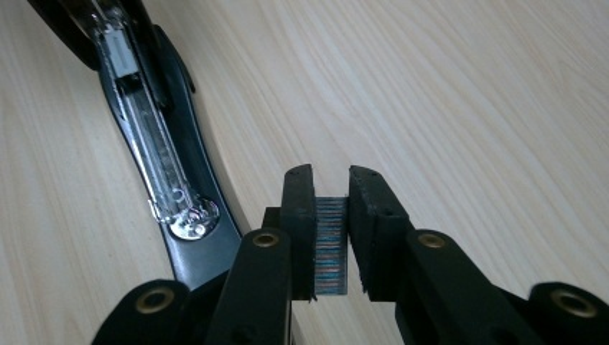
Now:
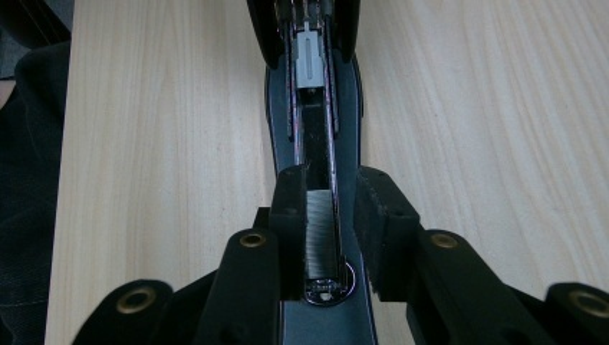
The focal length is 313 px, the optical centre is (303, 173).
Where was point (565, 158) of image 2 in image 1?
[350, 81]
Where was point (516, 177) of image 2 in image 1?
[321, 104]
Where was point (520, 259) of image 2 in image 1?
[338, 160]
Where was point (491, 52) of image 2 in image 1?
[283, 18]
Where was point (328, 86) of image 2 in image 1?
[140, 68]
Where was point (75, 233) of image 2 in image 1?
out of view
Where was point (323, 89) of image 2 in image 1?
[139, 72]
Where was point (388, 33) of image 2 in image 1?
[201, 22]
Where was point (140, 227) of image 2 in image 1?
[18, 243]
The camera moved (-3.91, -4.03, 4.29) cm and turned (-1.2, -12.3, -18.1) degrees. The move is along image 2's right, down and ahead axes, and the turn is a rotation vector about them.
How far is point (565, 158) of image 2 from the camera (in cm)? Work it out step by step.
Same point in image 1: (350, 81)
Lens distortion: small
Corrected for the turn = (350, 81) rotated by (1.2, 12.3, 18.1) degrees = (452, 99)
Shift in x = 452 - 565 = -113 px
Pixels from centre = 452 - 303 = 149 px
Depth = (focal length * move right - pixels from centre * move ahead) / shift = (313 * (-3.91) - 149 * 4.29) / (-113) = (-1223.83 - 639.21) / (-113) = -1863.04 / (-113) = 16.5 cm
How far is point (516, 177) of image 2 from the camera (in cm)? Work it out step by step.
Same point in image 1: (321, 104)
Lens distortion: small
Corrected for the turn = (321, 104) rotated by (1.2, 12.3, 18.1) degrees = (413, 114)
Shift in x = 413 - 516 = -103 px
Pixels from centre = 413 - 303 = 110 px
Depth = (focal length * move right - pixels from centre * move ahead) / shift = (313 * (-3.91) - 110 * 4.29) / (-103) = (-1223.83 - 471.9) / (-103) = -1695.73 / (-103) = 16.5 cm
